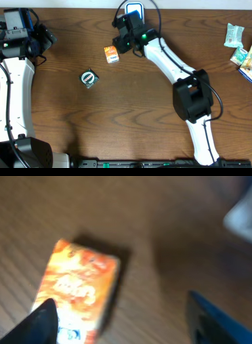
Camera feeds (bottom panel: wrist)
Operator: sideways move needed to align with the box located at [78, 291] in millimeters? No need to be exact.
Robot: left: 28 millimetres
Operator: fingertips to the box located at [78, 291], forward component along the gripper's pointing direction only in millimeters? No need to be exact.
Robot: 59 millimetres
